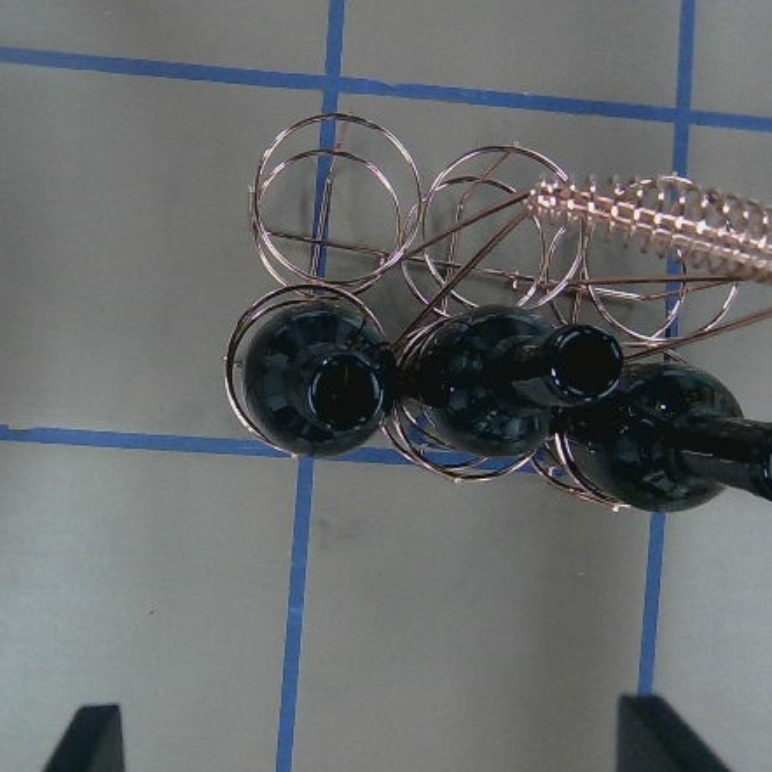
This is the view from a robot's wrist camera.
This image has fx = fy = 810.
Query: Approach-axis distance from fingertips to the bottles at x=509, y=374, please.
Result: approx. 17.4 centimeters
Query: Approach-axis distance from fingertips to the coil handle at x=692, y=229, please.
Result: approx. 5.7 centimeters
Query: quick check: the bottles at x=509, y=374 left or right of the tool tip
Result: right
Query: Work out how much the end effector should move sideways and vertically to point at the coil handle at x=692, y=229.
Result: right: 8.8 centimeters, then up: 10.3 centimeters
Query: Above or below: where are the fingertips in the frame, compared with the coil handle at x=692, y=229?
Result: below
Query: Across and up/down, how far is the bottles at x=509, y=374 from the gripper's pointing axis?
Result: right: 7.1 centimeters, then up: 6.1 centimeters
